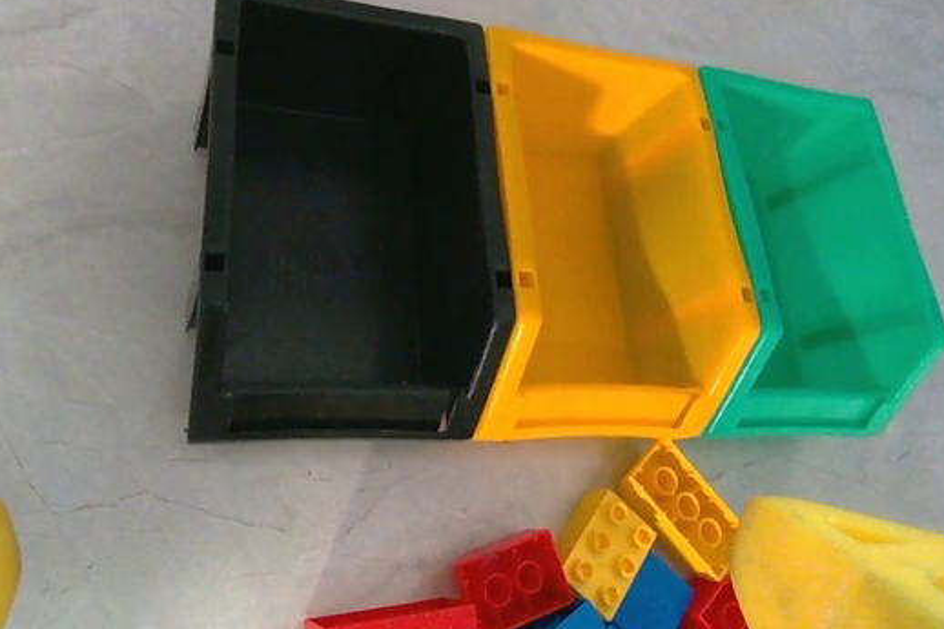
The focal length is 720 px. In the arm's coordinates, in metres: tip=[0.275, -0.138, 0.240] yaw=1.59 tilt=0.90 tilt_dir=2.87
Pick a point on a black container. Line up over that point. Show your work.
Black container: pixel (352, 305)
Spot straight below the gripper: (185, 558)
Offset right in the image ~ 0.068 m
Offset up in the image ~ 0.113 m
Image right, in the arm's axes = (cos(yaw), sin(yaw)) = (cos(1.59), sin(1.59)) = (-0.019, 1.000)
Image up, in the arm's axes = (-sin(yaw), cos(yaw)) = (-1.000, -0.019)
Move = offset right * image right + offset up * image up = 0.068 * (-0.019, 1.000) + 0.113 * (-1.000, -0.019) = (-0.114, 0.066) m
Goal = tip + move = (0.275, -0.138) + (-0.114, 0.066) = (0.161, -0.072) m
Distance to move = sqrt((-0.114)**2 + 0.066**2) = 0.132 m
Lined up before moving (within 0.02 m)? 0.132 >= 0.02, so no
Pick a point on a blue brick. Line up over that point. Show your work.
Blue brick: pixel (653, 611)
Spot straight below the gripper: (185, 558)
Offset right in the image ~ 0.209 m
Offset up in the image ~ -0.024 m
Image right, in the arm's axes = (cos(yaw), sin(yaw)) = (cos(1.59), sin(1.59)) = (-0.019, 1.000)
Image up, in the arm's axes = (-sin(yaw), cos(yaw)) = (-1.000, -0.019)
Move = offset right * image right + offset up * image up = 0.209 * (-0.019, 1.000) + (-0.024) * (-1.000, -0.019) = (0.020, 0.209) m
Goal = tip + move = (0.275, -0.138) + (0.020, 0.209) = (0.295, 0.071) m
Distance to move = sqrt(0.020**2 + 0.209**2) = 0.210 m
Lined up before moving (within 0.02 m)? 0.210 >= 0.02, so no
